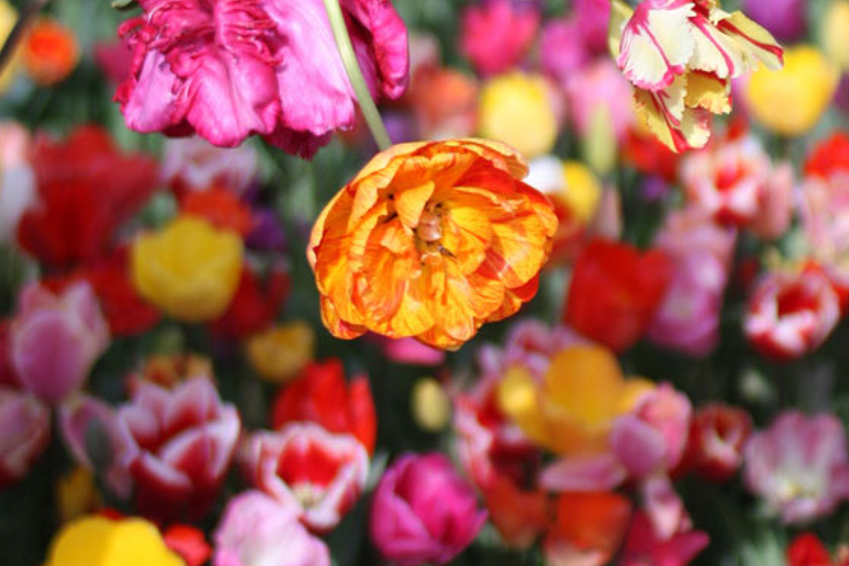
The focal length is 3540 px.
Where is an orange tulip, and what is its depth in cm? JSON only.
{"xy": [432, 244], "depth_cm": 122.3}
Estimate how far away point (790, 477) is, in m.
1.844
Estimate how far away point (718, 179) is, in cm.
201.5
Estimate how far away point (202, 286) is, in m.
1.827
